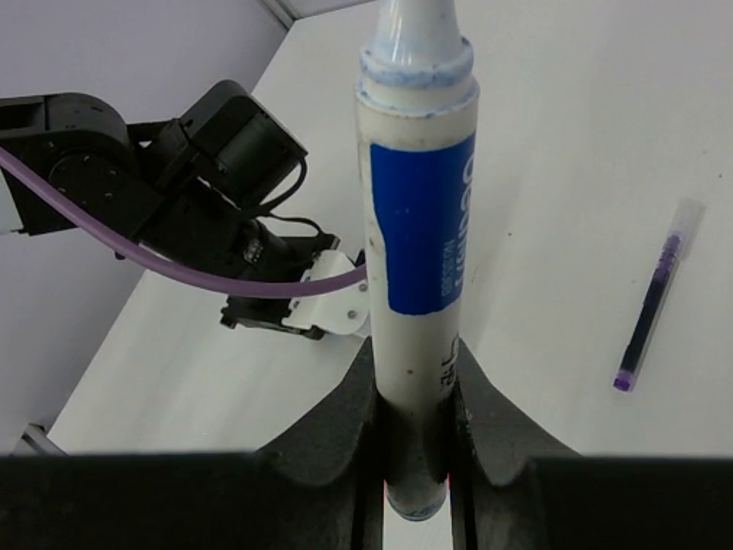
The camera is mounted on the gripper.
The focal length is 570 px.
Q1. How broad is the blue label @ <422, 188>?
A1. 1.1 centimetres wide.

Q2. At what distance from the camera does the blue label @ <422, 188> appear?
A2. Depth: 6.7 centimetres.

